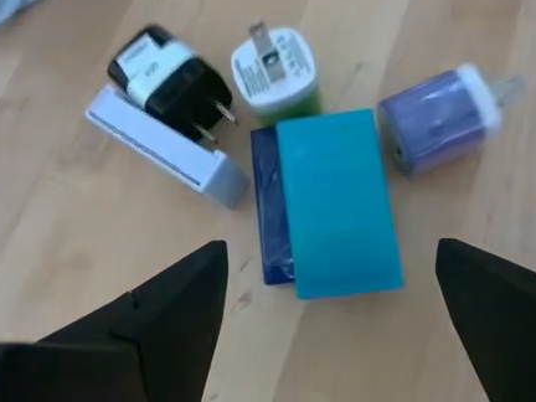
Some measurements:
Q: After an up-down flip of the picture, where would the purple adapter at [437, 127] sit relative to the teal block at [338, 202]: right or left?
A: Right
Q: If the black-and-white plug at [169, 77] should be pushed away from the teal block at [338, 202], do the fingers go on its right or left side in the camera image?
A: Right
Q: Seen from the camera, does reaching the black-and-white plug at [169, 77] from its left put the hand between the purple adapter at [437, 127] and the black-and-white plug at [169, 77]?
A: No
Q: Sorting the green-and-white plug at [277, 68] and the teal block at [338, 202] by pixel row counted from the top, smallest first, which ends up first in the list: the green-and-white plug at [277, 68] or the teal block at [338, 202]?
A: The green-and-white plug
